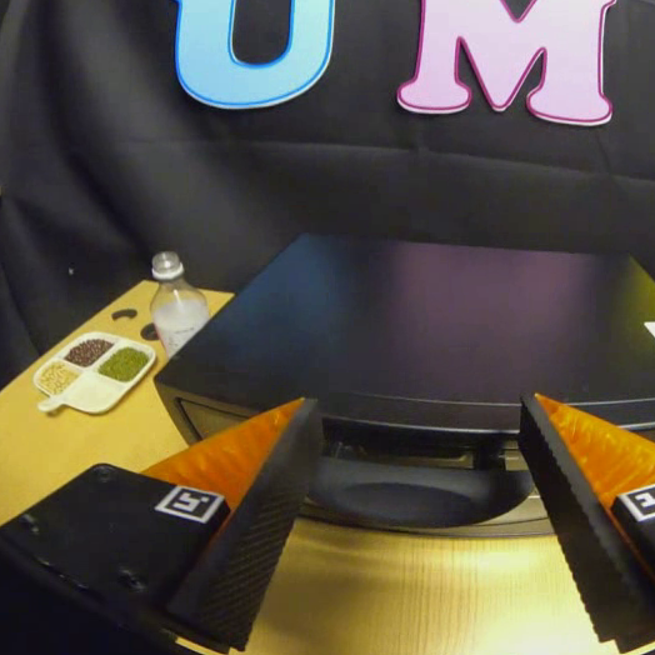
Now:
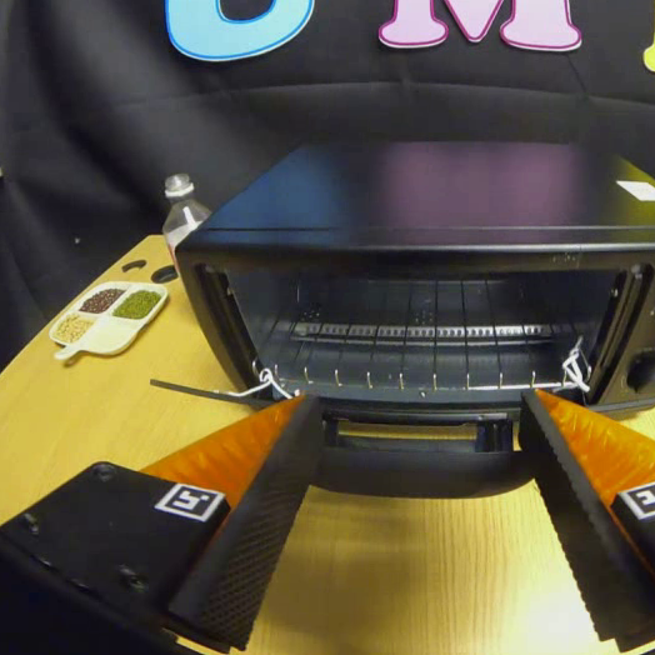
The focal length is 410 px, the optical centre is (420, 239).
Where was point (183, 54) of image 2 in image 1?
[190, 96]
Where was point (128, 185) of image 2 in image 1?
[124, 227]
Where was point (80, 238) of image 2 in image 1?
[74, 269]
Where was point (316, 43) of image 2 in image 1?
[330, 97]
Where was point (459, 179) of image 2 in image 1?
[467, 312]
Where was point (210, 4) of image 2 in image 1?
[222, 42]
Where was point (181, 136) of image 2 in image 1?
[183, 185]
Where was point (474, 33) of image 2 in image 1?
[499, 100]
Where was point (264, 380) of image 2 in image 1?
hidden
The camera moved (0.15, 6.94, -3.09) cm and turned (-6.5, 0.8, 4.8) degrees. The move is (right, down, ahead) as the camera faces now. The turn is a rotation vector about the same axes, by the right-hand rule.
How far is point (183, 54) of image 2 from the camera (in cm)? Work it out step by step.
In image 1: (190, 96)
Lens distortion: too large to triangulate
Depth ≈ 56.7 cm
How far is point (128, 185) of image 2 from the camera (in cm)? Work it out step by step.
In image 1: (124, 227)
Lens distortion: too large to triangulate
Depth ≈ 66.5 cm
